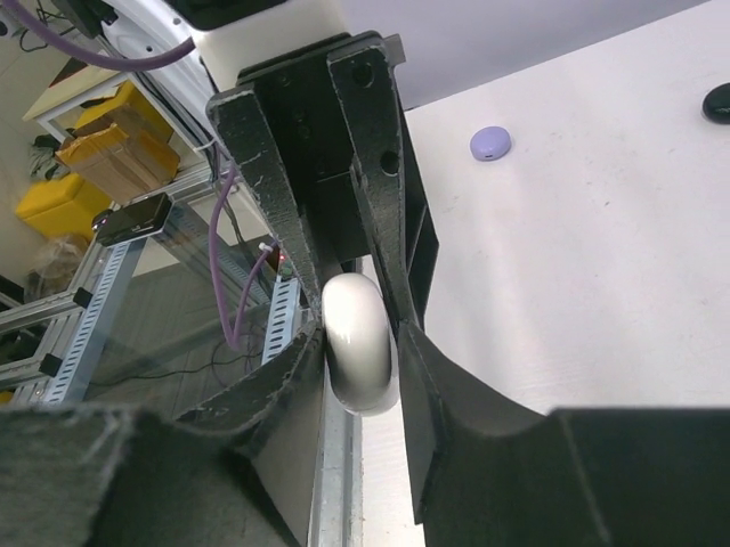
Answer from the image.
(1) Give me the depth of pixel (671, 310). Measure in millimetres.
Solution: roughly 365 mm
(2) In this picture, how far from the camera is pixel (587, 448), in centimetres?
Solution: roughly 3.3 cm
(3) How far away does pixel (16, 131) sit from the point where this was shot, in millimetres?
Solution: roughly 2280 mm
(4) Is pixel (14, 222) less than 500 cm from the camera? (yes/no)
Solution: yes
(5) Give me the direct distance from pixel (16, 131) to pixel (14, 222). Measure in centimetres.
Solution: roughly 47.6 cm
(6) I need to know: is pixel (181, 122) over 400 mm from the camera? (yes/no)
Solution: yes
